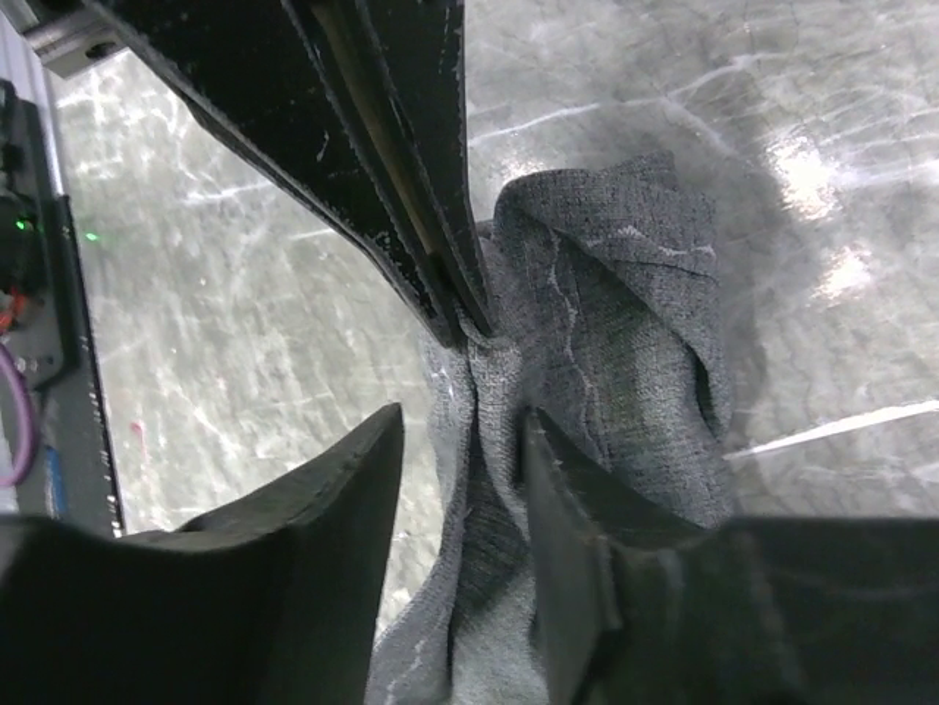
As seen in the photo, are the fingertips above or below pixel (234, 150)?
Below.

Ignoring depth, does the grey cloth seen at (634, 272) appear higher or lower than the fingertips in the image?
Higher.

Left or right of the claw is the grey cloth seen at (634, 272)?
Right.

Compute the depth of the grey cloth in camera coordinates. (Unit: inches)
6.1 inches.

